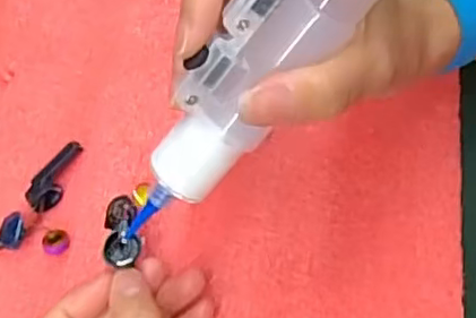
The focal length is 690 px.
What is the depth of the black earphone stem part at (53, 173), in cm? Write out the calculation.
Endpoints: (73, 141), (36, 215)
Real size ≈ 3.8 cm
Size in pixels = √((73 − 36)² + (215 − 141)²) = 83 px
Depth = focal length × real size / size in pixels = 690 × 3.8 / 83 = 31.6 cm
